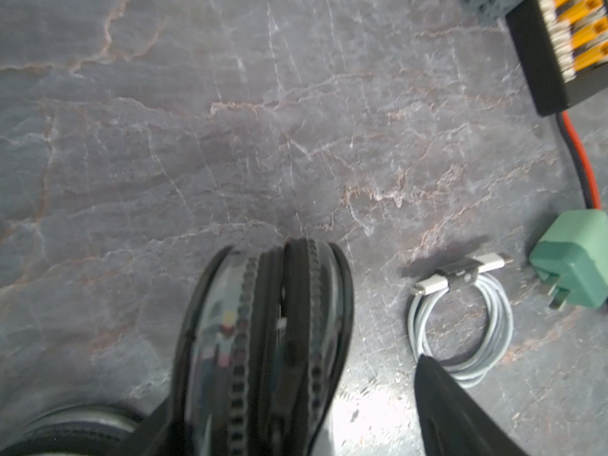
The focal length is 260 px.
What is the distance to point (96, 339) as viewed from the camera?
12.2cm

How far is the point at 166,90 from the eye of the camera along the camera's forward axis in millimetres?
128

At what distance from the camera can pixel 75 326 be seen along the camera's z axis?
4.75 inches

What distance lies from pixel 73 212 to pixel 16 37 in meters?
0.072

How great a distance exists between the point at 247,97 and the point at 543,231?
211mm

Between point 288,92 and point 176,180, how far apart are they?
71mm

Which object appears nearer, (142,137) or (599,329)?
(142,137)

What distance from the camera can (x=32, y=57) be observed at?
11.8 cm

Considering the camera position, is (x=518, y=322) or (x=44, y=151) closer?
(x=44, y=151)

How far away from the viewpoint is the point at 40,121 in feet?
0.389

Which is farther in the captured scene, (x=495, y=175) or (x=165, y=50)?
(x=495, y=175)

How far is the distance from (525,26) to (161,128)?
229 mm

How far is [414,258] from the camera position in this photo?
155 mm

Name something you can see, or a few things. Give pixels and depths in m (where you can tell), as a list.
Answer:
- teal-green plug adapter (579, 260): 0.150 m
- white cable coil (460, 321)
- round clear zip pouch (267, 342)

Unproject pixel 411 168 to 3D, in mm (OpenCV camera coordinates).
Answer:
(65, -34, 156)

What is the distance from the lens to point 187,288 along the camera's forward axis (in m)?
0.130

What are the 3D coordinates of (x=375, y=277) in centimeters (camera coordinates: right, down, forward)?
(4.2, 2.6, 15.0)

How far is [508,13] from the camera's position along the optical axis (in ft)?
0.550
